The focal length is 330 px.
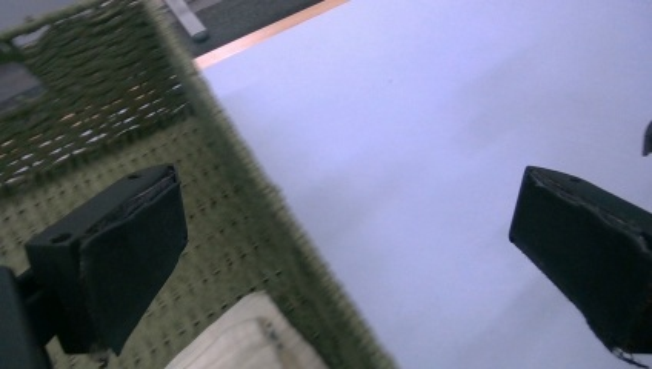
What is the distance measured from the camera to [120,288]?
67 mm

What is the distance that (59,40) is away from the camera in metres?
0.22

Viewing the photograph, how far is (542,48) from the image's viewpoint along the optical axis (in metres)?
0.35

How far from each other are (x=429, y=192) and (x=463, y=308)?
9.0cm

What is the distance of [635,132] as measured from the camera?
29.4cm

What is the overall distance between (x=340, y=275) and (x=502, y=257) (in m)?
0.12

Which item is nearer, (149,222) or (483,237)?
(149,222)

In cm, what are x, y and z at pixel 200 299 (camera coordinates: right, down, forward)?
(-8.7, 7.9, 23.0)

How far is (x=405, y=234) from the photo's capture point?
0.25 meters

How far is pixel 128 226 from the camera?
69 millimetres

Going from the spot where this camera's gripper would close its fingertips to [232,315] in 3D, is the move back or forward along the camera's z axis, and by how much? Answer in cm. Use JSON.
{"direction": "forward", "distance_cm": 10.2}

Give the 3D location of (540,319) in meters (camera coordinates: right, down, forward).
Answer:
(0.144, 0.091, 0.223)

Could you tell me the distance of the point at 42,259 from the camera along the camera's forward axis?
57mm

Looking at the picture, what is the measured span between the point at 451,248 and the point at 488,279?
0.03m

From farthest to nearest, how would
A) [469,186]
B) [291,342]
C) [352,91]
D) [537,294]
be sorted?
[352,91] > [469,186] > [537,294] > [291,342]

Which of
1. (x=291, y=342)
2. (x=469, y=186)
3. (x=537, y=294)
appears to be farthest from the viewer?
(x=469, y=186)

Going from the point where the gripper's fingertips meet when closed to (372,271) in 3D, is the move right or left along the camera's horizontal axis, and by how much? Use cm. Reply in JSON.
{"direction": "right", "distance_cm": 2.9}

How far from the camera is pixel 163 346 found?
0.22 metres

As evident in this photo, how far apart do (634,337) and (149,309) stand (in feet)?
0.82

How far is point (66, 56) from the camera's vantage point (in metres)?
0.23

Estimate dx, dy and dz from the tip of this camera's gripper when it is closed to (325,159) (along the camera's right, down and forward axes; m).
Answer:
(-0.006, -0.017, 0.181)

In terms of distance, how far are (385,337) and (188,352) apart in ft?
0.41

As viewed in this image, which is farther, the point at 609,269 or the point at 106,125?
the point at 106,125

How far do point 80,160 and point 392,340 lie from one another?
29.4 cm

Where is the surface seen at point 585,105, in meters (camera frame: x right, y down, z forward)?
(0.243, -0.075, 0.311)

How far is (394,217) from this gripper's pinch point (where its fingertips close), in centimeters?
16.4

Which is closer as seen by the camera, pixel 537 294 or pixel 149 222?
pixel 149 222
